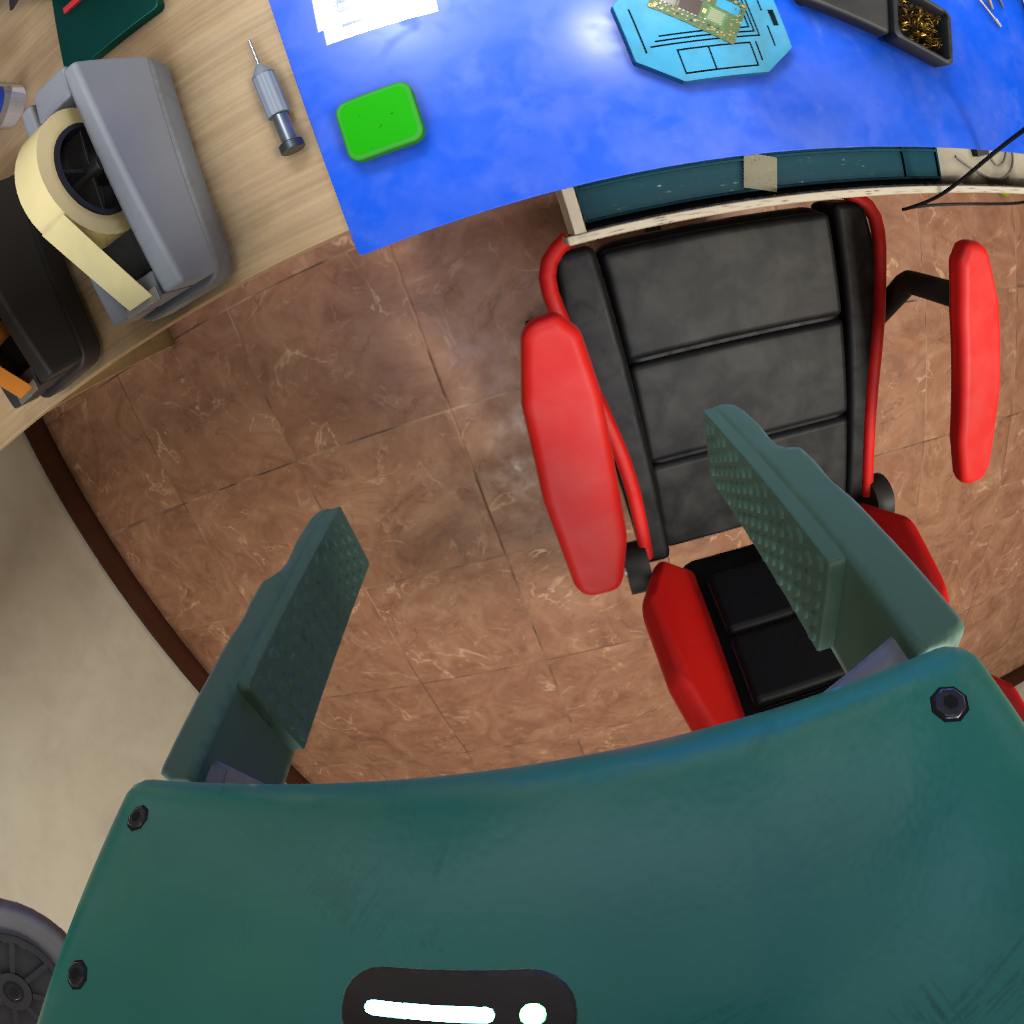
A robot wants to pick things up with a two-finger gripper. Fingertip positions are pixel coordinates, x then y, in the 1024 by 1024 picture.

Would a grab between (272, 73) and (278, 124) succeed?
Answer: No

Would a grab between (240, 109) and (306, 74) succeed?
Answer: Yes

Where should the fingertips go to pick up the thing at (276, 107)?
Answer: [[252, 108], [297, 83]]

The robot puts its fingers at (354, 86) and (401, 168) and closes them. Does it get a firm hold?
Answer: Yes

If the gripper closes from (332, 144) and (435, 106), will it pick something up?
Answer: Yes

